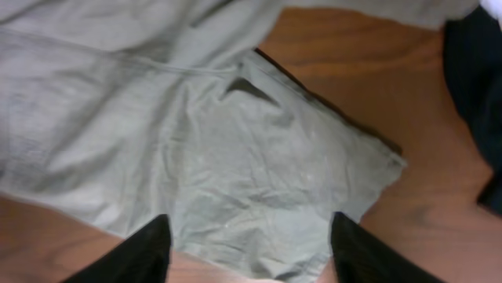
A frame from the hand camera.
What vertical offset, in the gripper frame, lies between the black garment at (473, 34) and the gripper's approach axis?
Up by 2.5 in.

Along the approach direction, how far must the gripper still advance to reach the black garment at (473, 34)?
8.6 in.

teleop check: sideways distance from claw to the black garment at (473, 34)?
Right by 9.3 in.

